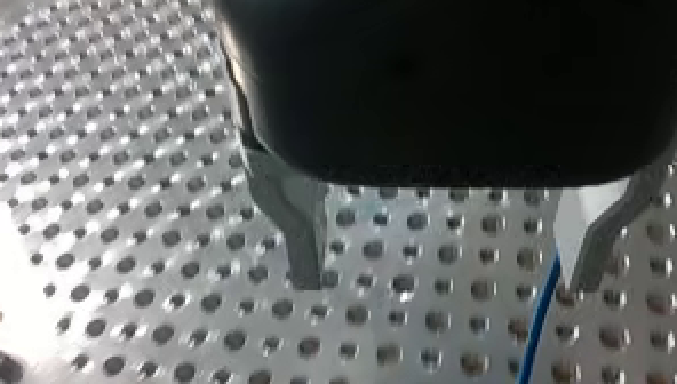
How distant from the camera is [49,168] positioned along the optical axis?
330mm

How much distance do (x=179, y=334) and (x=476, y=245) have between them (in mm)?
112

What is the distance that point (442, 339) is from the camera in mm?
226

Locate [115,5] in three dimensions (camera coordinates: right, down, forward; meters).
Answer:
(-0.123, -0.103, 0.407)

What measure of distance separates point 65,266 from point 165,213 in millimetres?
44

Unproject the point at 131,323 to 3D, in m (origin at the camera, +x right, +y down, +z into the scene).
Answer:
(-0.076, 0.049, 0.262)

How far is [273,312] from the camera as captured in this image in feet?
0.82

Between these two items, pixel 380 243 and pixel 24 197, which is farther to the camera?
pixel 24 197

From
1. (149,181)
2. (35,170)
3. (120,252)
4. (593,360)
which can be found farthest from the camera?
(35,170)

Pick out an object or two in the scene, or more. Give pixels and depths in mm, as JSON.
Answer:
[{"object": "bench", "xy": [129, 174], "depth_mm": 314}]

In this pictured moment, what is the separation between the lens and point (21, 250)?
0.986 feet

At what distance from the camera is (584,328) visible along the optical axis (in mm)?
215

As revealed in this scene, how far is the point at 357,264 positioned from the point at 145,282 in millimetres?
84

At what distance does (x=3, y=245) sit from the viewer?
30.5cm

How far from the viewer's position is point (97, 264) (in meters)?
0.28

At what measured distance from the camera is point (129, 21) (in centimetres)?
39.3

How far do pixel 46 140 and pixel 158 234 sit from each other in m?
0.10
